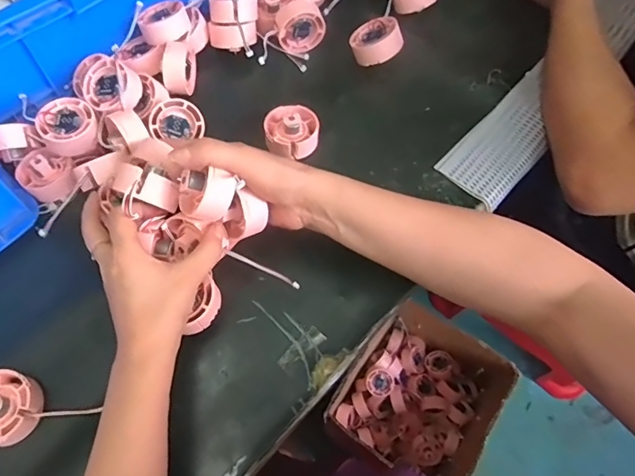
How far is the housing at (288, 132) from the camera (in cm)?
48.0
